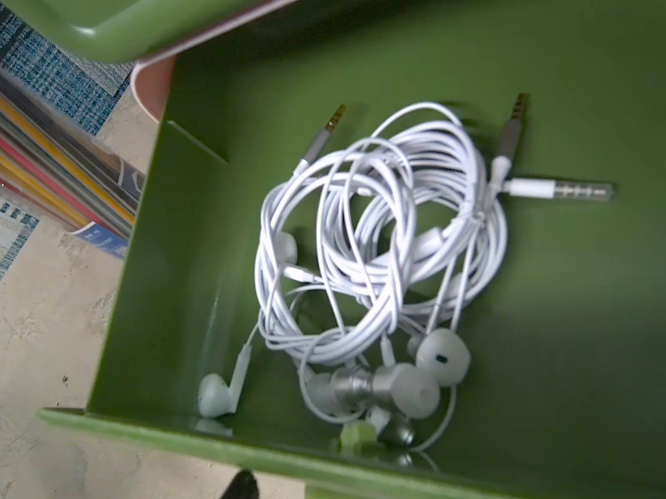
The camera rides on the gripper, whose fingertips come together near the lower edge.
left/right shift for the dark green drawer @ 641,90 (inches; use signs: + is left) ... -3.4
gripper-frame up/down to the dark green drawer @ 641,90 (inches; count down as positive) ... -3.0
